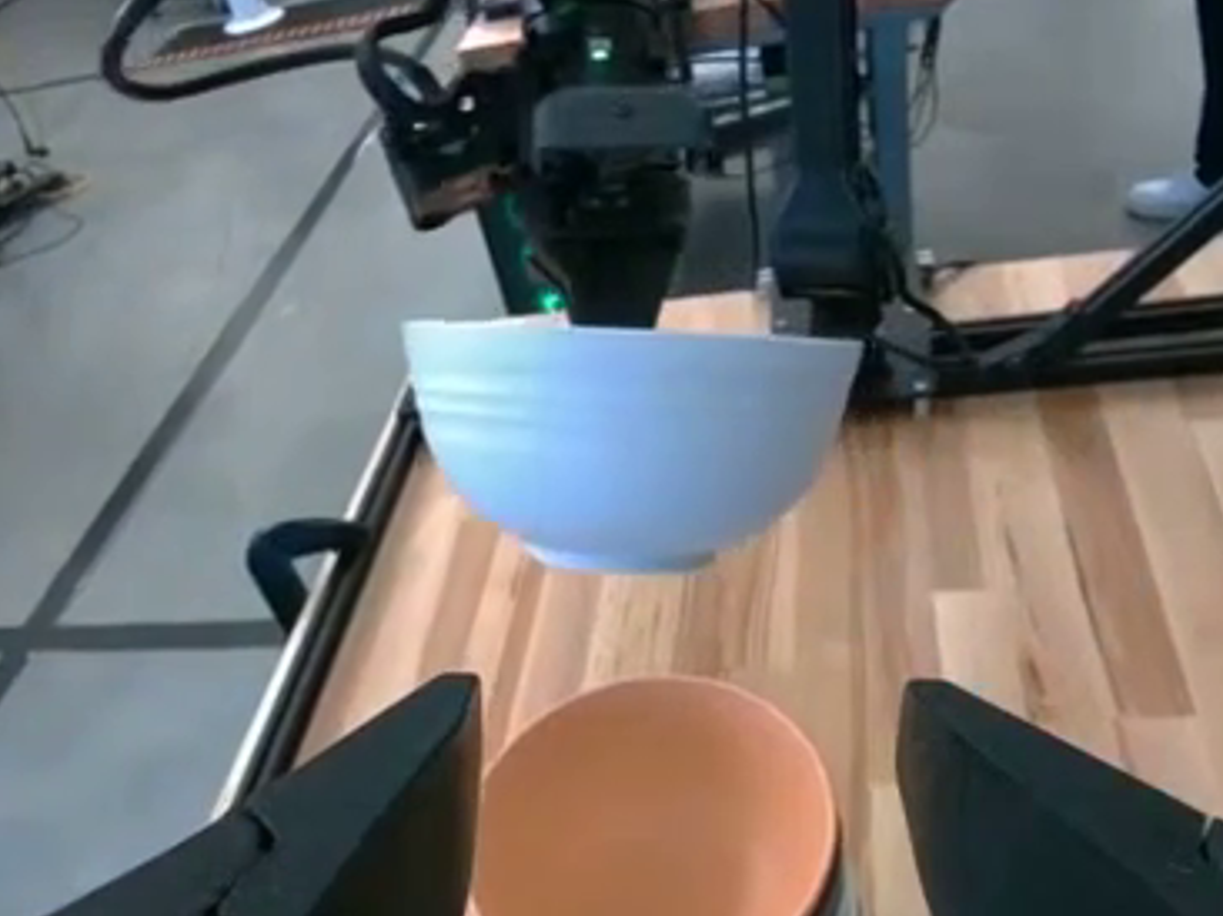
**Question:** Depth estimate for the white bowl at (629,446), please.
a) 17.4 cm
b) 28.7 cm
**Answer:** b

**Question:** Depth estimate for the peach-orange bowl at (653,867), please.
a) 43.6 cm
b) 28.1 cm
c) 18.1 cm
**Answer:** a

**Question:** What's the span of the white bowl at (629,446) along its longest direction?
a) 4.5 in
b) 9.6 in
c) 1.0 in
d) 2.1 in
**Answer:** a

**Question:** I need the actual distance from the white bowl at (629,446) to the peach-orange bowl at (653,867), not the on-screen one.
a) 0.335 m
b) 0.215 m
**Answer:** b

